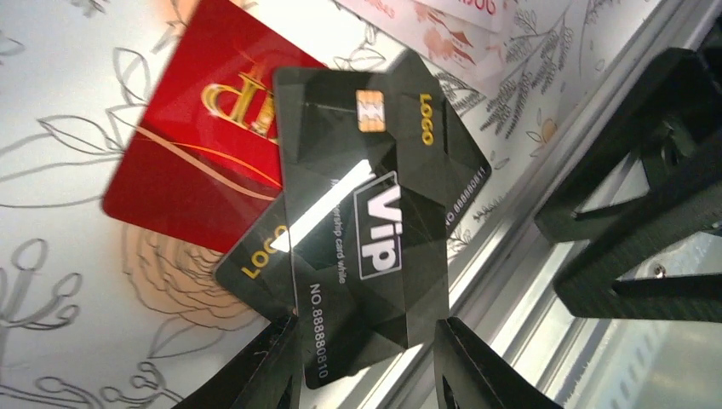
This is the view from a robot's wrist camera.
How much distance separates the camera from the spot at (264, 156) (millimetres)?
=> Approx. 90mm
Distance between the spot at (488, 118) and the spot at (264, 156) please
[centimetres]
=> Approx. 8cm
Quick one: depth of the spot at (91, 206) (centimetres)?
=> Approx. 7cm
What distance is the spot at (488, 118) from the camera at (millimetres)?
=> Approx. 132mm
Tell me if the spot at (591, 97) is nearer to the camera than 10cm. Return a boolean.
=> False
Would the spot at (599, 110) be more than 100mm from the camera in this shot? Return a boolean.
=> True
